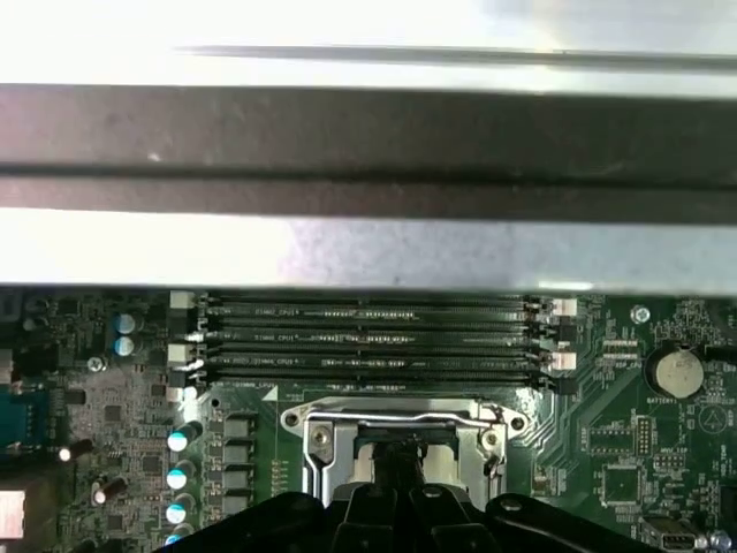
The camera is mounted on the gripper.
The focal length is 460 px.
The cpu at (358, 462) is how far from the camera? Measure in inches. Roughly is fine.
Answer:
By my estimate, the cpu at (358, 462) is 7 inches from the camera.
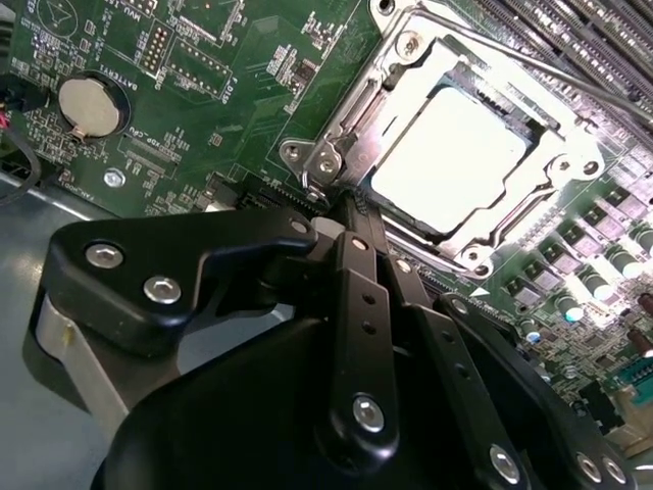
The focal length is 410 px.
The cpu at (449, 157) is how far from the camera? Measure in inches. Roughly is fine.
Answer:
By my estimate, the cpu at (449, 157) is 5 inches from the camera.
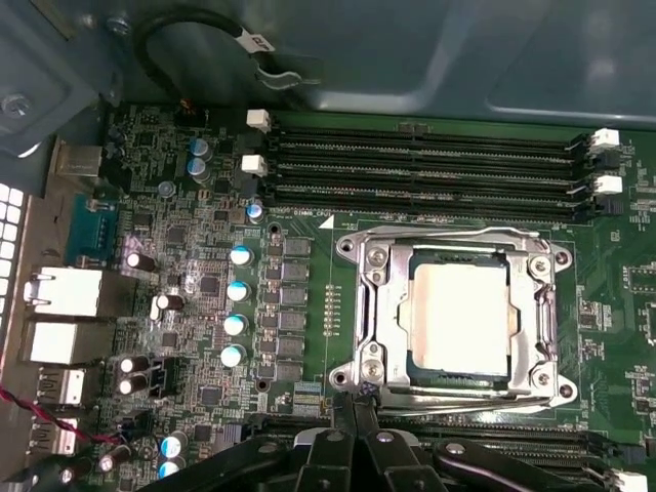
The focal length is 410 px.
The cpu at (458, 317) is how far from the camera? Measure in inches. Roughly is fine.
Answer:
By my estimate, the cpu at (458, 317) is 7 inches from the camera.
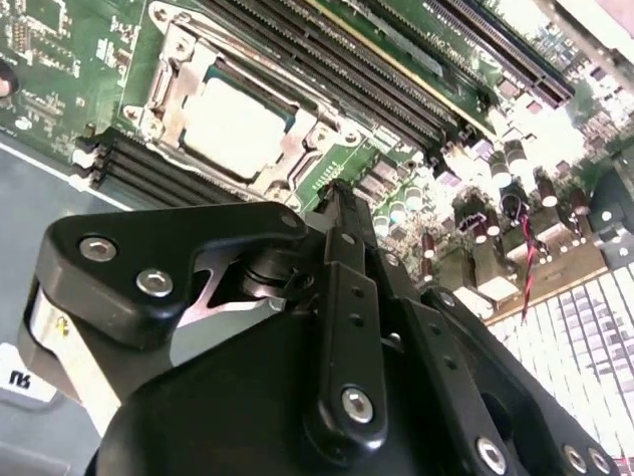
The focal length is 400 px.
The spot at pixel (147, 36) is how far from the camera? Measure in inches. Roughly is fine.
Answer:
By my estimate, the spot at pixel (147, 36) is 7 inches from the camera.
